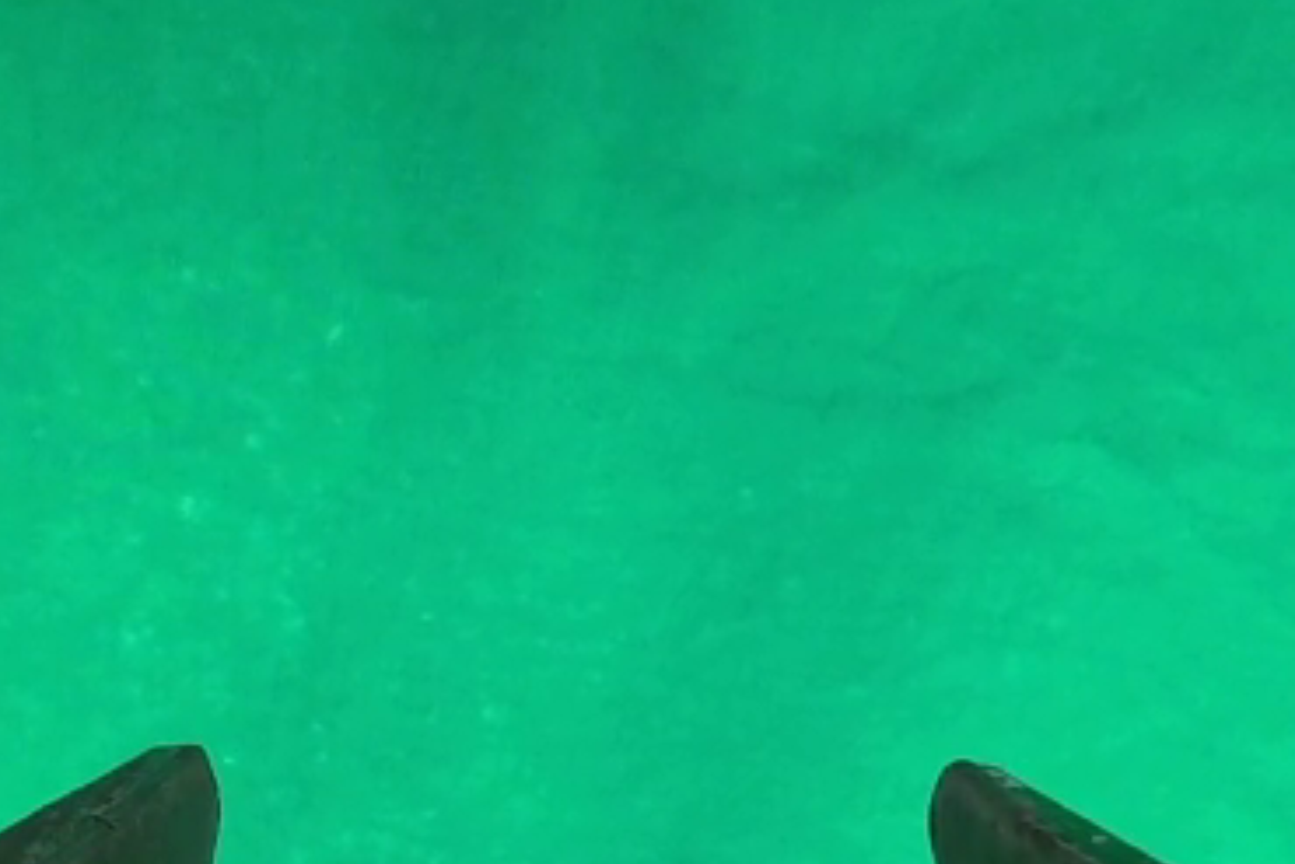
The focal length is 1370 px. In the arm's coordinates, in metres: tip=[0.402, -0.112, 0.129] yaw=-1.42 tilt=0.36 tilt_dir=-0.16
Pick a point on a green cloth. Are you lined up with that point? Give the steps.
Green cloth: at (600, 313)
Spot straight below the gripper: (512, 402)
Error right in the image ≈ 0.016 m
Error up in the image ≈ 0.017 m
Image right, in the arm's axes = (cos(yaw), sin(yaw)) = (cos(-1.42), sin(-1.42)) = (0.150, -0.989)
Image up, in the arm's axes = (-sin(yaw), cos(yaw)) = (0.989, 0.150)
Move = error right × image right + error up × image up = 0.016 × (0.150, -0.989) + 0.017 × (0.989, 0.150) = (0.019, -0.013) m
Target = tip + move = (0.402, -0.112) + (0.019, -0.013) = (0.421, -0.125) m
Distance to move = √(0.019² + (-0.013)²) = 0.023 m
Lined up (within 0.02 m)? 0.023 ≥ 0.02, so no
